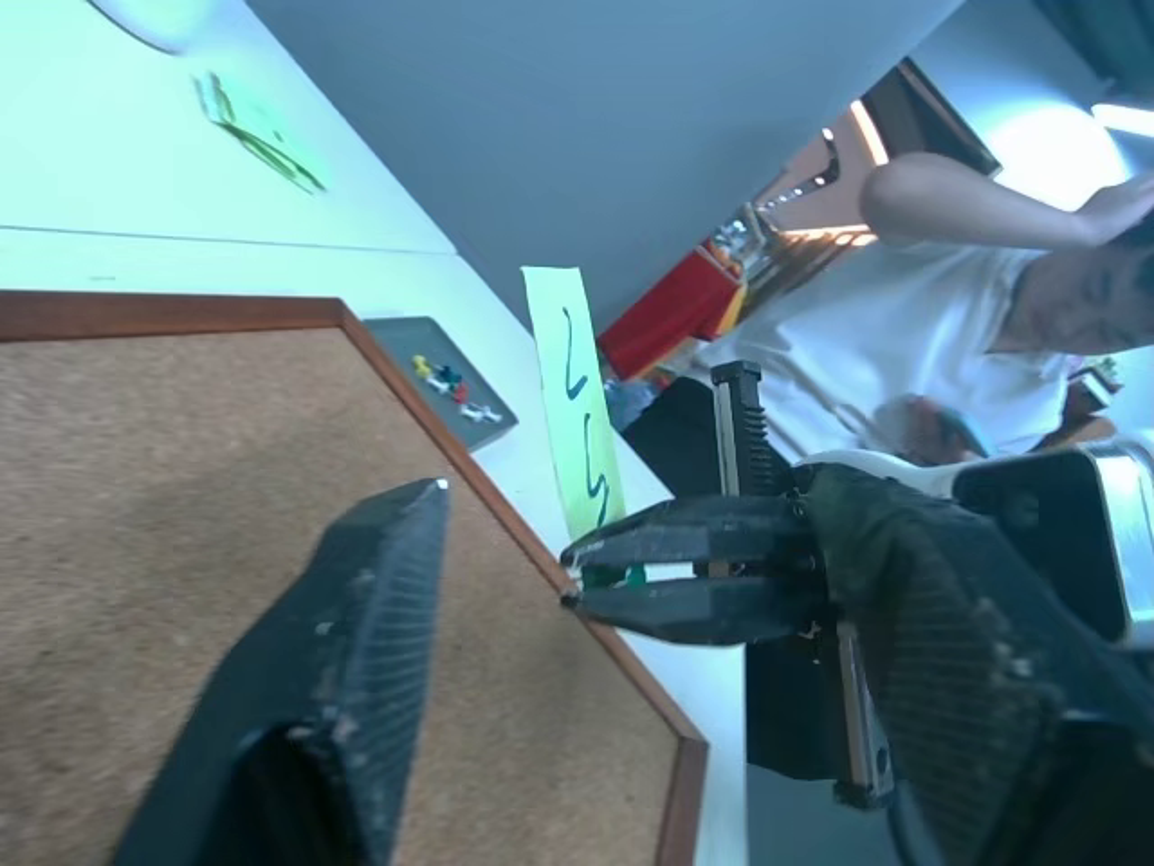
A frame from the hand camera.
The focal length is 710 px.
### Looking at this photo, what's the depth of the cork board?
0.200 meters.

